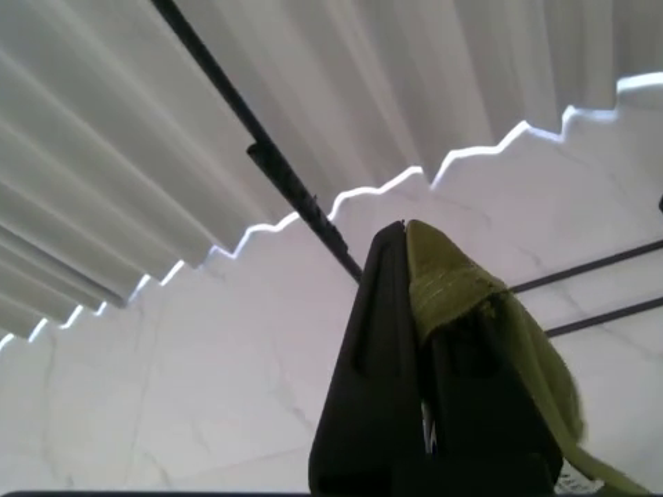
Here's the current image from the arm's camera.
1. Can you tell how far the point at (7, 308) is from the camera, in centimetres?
190.4 cm.
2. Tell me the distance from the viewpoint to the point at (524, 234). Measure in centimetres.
121.2 cm.
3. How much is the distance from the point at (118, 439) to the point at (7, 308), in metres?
0.844 m.
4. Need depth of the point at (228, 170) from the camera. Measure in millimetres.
1510 mm.
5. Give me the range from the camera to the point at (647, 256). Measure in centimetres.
101.9 cm.
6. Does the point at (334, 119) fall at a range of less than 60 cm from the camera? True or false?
False.
